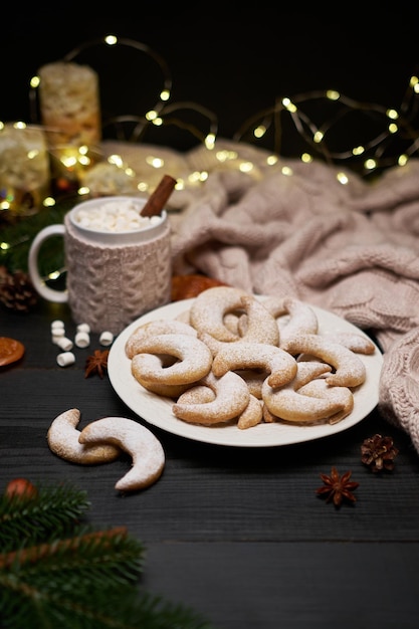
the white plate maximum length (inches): 8.9
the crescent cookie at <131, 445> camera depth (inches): 34.0
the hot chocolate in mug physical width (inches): 5.0
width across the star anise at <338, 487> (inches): 1.2
